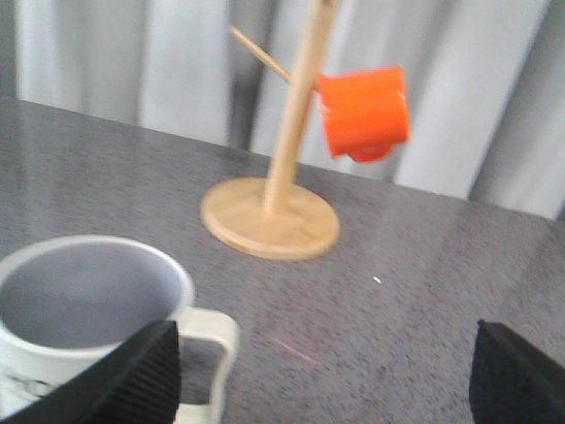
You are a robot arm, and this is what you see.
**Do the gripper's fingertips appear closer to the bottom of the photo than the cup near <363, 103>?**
Yes.

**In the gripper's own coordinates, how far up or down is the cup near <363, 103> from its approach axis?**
It's 2.7 cm up.

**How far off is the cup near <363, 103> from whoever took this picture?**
40.7 cm.

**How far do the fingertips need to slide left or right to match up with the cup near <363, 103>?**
Looks like 2.4 cm right.

